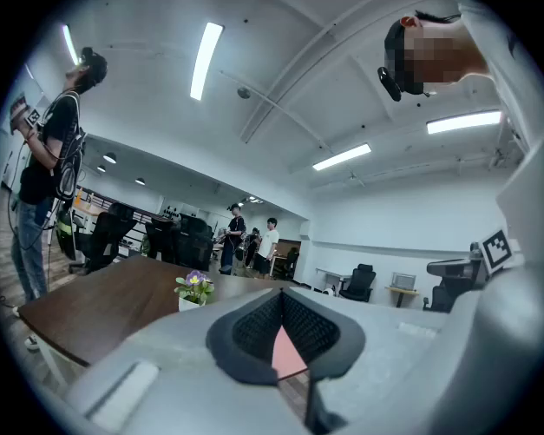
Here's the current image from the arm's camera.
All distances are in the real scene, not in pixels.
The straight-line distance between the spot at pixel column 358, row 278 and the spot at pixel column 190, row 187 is 5.61 m.
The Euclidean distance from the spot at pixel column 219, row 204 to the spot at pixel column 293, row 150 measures 3.20 m.
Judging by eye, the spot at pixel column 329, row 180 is 3.33 m from the camera.
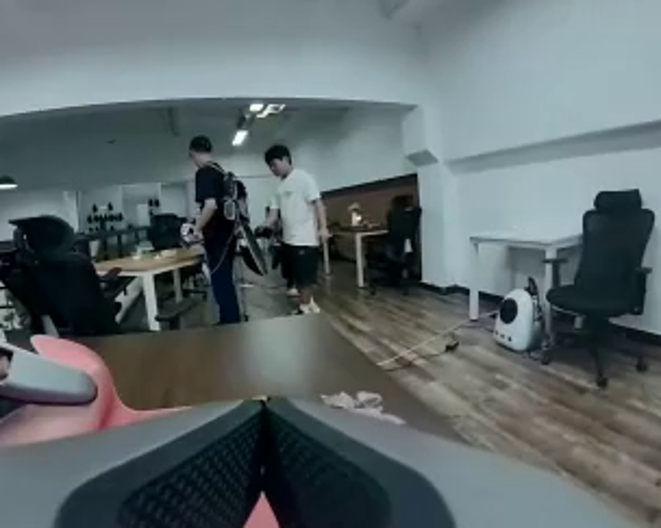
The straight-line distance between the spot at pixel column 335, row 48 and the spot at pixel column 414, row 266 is 2.49 m.
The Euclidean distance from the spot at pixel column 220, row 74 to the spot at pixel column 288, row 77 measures 0.60 m.
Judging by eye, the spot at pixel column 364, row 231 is 4.00 m from the camera.
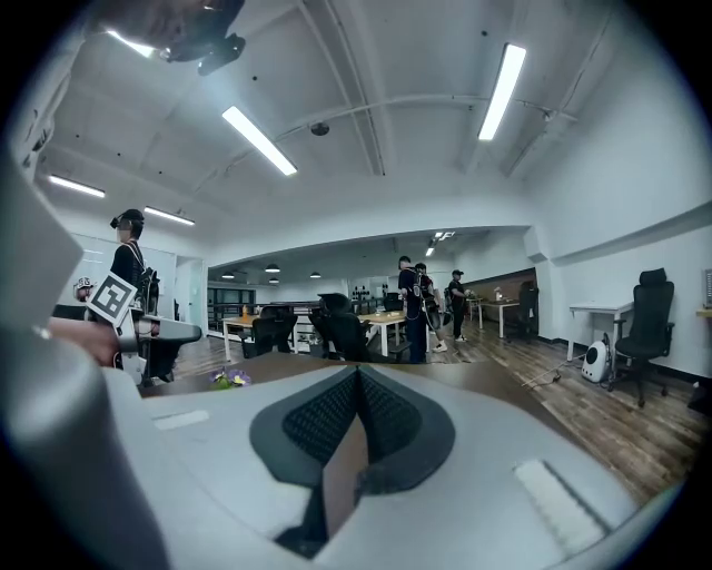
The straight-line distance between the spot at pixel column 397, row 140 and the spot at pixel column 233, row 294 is 6.01 m.
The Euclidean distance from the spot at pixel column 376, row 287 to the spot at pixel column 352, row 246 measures 1.34 m.
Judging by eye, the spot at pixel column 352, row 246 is 4.65 m from the camera.
